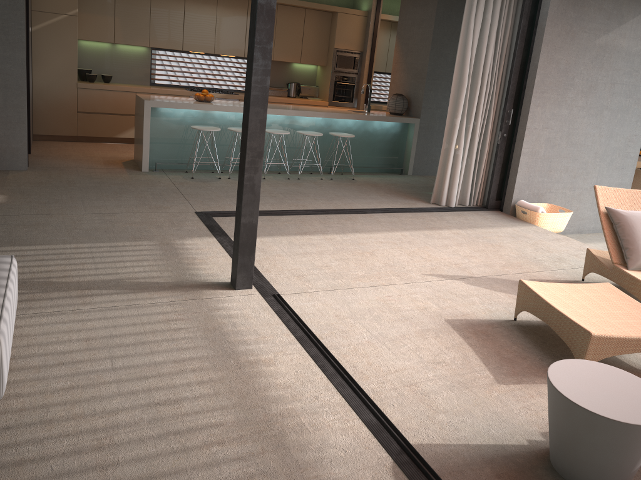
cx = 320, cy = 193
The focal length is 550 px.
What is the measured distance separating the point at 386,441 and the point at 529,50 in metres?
5.53

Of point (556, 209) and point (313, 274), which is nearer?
point (313, 274)

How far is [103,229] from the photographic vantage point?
15.4 feet

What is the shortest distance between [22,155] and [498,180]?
5.71 metres

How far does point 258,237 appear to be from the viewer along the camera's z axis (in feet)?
16.4

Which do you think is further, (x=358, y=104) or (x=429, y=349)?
(x=358, y=104)

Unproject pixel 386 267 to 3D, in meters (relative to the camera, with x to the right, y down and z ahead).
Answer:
(0.55, 0.62, 4.58)

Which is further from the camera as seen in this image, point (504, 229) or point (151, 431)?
point (504, 229)

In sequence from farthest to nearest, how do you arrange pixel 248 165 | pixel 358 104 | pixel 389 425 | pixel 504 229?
1. pixel 358 104
2. pixel 504 229
3. pixel 248 165
4. pixel 389 425

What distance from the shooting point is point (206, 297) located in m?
3.62

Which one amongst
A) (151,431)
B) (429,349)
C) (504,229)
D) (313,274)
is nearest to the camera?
(151,431)

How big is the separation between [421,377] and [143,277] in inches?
78.8

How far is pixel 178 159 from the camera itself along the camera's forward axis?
7314mm

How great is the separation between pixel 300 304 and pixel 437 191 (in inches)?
145

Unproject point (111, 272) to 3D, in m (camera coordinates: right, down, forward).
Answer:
(-1.45, 0.55, 3.85)

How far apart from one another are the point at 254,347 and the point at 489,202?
15.5ft

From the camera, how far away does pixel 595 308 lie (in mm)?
3492

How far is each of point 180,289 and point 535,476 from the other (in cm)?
237

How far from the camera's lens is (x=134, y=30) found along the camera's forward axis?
340 inches

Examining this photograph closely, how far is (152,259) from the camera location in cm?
416

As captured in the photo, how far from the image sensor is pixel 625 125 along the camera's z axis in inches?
292

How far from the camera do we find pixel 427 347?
3320 millimetres

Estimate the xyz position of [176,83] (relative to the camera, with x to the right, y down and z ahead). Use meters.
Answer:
(-2.50, -1.92, 9.63)
